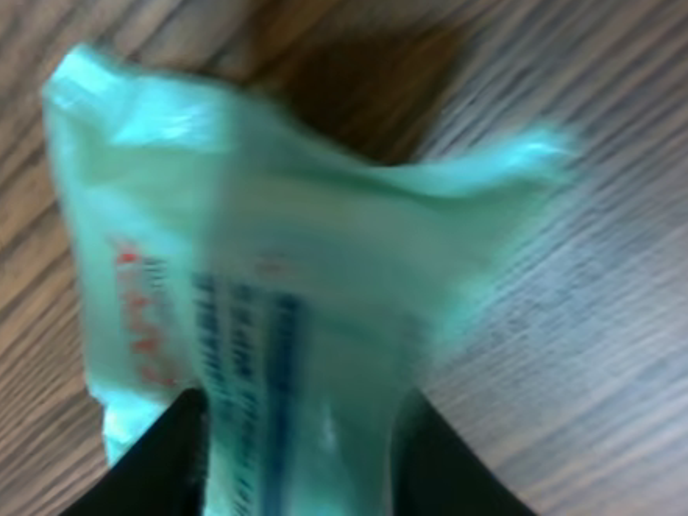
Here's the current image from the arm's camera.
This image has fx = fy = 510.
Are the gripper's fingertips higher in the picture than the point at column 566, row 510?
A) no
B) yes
B) yes
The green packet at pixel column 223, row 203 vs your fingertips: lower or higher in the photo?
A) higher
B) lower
A) higher
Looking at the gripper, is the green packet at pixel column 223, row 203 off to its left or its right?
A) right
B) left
B) left
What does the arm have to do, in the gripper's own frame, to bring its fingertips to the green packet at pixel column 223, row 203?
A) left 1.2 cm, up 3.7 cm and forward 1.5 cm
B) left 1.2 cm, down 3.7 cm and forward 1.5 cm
A) left 1.2 cm, up 3.7 cm and forward 1.5 cm
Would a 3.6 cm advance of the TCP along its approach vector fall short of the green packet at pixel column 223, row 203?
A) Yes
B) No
B) No
